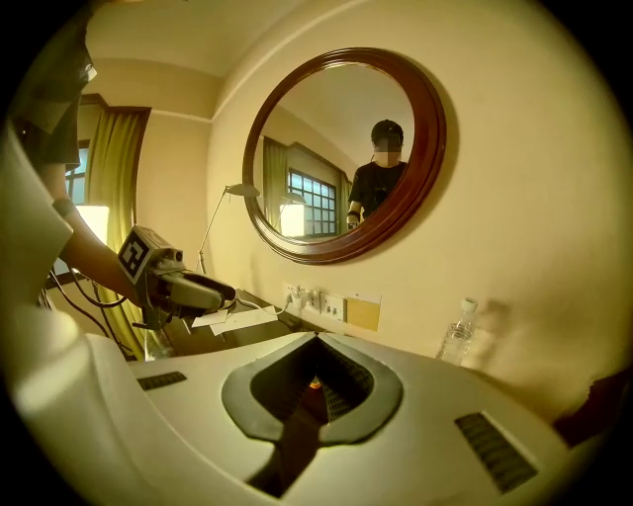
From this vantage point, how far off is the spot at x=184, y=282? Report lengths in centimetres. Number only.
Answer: 15.3
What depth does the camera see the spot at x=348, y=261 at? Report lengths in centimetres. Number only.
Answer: 42.2
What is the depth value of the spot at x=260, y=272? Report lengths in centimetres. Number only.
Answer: 71.3
